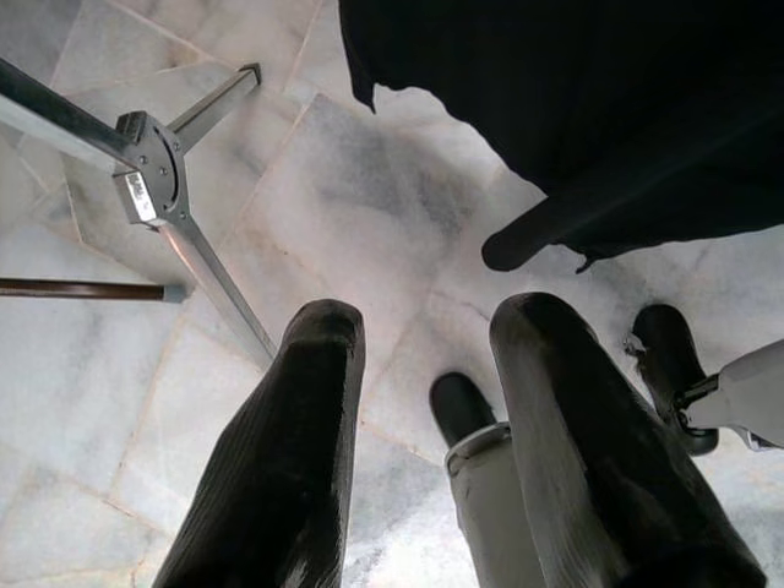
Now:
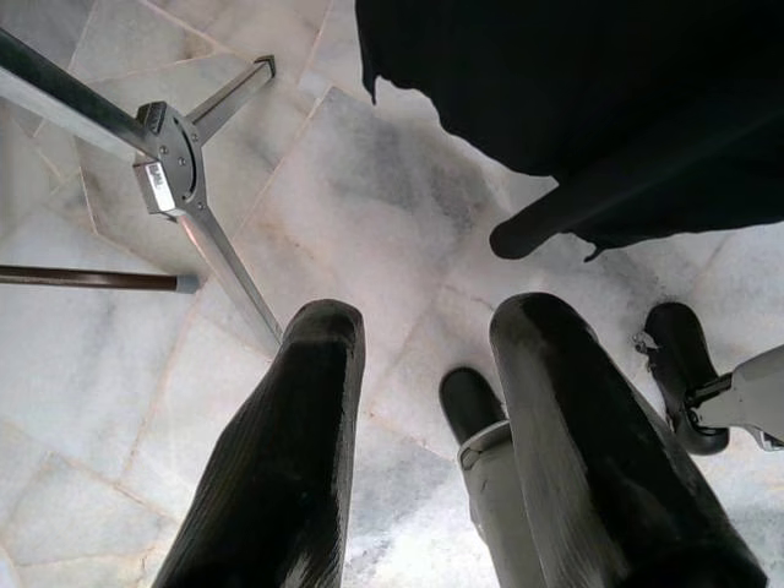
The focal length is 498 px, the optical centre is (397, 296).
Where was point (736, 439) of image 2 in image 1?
[725, 439]
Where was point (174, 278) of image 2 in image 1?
[161, 288]
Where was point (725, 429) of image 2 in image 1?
[714, 430]
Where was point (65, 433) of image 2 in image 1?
[52, 446]
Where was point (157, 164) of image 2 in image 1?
[137, 174]
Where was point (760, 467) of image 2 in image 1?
[749, 467]
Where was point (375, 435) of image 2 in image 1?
[366, 442]
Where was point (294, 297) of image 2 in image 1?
[283, 305]
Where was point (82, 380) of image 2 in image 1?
[69, 392]
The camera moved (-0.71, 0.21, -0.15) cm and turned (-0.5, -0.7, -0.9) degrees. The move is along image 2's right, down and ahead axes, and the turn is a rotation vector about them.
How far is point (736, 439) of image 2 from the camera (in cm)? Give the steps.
Match in image 1: (725, 439)
Lens distortion: small
With the camera's turn undone = (725, 439) rotated by (0.5, 0.7, 0.9) degrees = (731, 441)
Parallax in x = 731 - 736 = -5 px, too small to triangulate
Depth by eye ≈ 64.0 cm
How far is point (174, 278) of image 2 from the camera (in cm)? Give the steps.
Match in image 1: (161, 288)
Lens distortion: small
With the camera's turn undone = (161, 288) rotated by (0.5, 0.7, 0.9) degrees = (169, 280)
Parallax in x = 169 - 174 = -5 px, too small to triangulate
Depth by eye ≈ 63.3 cm
